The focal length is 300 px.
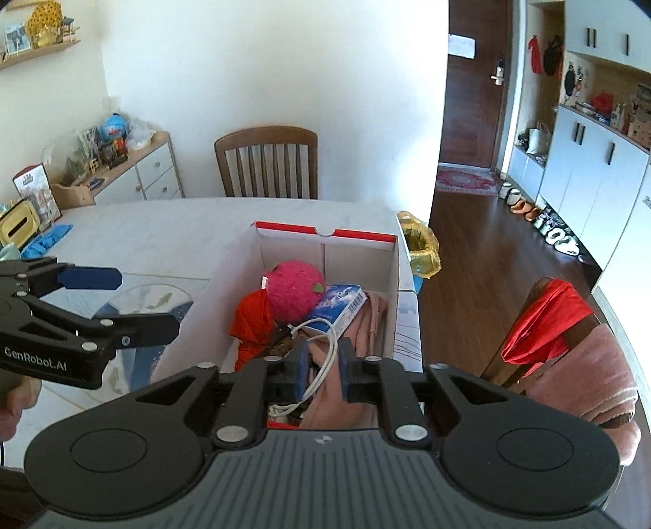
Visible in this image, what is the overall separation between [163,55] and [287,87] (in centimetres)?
63.3

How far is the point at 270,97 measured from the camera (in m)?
1.125

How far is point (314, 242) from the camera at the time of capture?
427mm

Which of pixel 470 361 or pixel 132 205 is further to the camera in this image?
pixel 470 361

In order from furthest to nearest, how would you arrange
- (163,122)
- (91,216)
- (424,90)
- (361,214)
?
1. (163,122)
2. (424,90)
3. (91,216)
4. (361,214)

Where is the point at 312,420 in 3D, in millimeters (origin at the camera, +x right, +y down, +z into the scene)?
(-10, 141, 264)

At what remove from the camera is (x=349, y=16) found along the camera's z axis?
86.5 centimetres

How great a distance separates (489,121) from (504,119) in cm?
16.2

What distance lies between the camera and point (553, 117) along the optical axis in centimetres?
181.0

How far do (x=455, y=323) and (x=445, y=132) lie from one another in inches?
82.45

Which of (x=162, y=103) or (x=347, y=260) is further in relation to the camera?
(x=162, y=103)

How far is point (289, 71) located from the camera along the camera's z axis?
3.425ft

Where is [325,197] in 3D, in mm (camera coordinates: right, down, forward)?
(14, -357, 1425)

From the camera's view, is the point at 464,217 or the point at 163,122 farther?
the point at 464,217

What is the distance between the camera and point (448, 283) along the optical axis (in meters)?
1.505

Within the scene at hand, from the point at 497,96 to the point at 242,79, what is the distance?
96.96 inches

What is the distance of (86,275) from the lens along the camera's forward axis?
7.31 inches

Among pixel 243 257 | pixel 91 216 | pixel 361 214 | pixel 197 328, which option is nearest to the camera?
pixel 197 328

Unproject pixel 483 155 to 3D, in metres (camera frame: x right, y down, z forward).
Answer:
(1.644, -1.188, 2.619)

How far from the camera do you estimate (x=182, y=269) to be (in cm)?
52.4

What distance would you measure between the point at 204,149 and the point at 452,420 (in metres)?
1.516

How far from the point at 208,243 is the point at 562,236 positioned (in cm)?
222.4

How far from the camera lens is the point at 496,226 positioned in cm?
191.8
